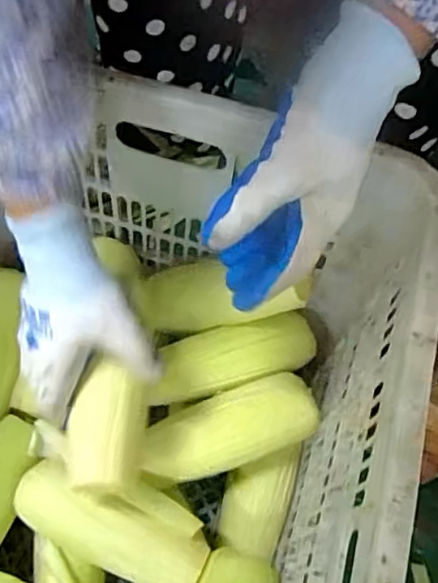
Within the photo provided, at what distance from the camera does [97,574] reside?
49.4 centimetres

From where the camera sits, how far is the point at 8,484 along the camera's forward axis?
1.576 feet

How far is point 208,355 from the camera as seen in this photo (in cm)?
54.4

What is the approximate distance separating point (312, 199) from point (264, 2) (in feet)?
1.91

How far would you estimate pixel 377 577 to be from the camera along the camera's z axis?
291 mm

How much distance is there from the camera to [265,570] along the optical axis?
0.45m

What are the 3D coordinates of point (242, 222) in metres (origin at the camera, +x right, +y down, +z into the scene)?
(0.011, -0.037, 0.326)

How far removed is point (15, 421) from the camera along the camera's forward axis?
1.694 ft

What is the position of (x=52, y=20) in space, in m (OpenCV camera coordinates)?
(-0.094, -0.150, 0.324)

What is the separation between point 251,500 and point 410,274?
0.27m

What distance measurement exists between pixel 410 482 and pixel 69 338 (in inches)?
9.07

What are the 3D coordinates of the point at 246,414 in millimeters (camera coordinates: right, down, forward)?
(23, 112, 519)

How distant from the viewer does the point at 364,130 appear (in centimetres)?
32.4

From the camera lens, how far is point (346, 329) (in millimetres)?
552

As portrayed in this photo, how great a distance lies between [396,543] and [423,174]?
0.820ft

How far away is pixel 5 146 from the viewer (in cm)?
33.8
